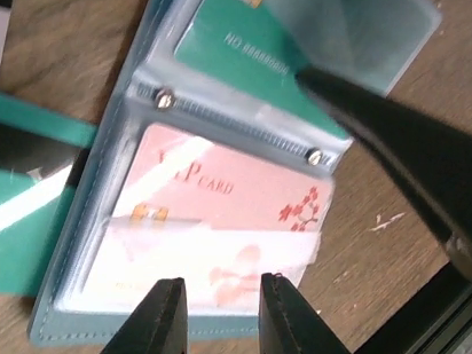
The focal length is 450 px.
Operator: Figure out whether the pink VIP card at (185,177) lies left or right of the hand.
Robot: It's left for the pink VIP card at (185,177).
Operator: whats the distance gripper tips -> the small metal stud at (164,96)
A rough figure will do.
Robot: roughly 6 cm
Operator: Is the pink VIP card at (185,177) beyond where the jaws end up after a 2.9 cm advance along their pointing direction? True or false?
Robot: true
